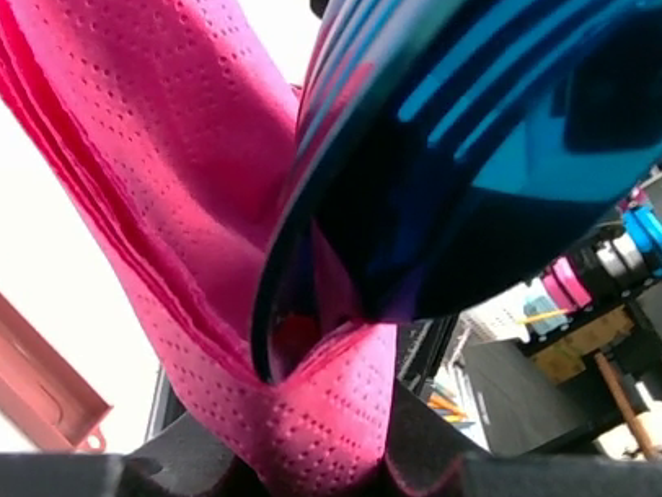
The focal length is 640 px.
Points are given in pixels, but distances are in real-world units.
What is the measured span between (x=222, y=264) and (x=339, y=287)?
0.014m

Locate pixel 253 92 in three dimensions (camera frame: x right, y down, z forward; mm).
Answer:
(-9, -18, 75)

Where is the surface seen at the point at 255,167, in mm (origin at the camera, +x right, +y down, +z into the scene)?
(-9, -10, 77)

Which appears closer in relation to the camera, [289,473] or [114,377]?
[289,473]

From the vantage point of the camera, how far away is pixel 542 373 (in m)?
4.981

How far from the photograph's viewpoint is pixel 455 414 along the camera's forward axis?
91.9 cm

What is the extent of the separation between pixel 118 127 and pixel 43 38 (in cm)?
1.1

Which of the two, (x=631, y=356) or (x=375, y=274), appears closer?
(x=375, y=274)

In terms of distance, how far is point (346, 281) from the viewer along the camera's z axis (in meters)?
0.077

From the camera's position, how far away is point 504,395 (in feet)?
13.489

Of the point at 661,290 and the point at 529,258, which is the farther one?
the point at 661,290

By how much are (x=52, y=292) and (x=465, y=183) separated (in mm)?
457

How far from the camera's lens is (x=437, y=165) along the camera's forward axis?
0.212 feet

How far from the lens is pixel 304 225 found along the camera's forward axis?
0.239ft

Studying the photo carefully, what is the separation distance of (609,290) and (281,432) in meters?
4.579

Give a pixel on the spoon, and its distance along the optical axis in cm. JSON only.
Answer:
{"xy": [534, 85], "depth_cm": 6.0}

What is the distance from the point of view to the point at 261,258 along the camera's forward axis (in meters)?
0.075

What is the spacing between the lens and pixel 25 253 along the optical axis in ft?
1.529
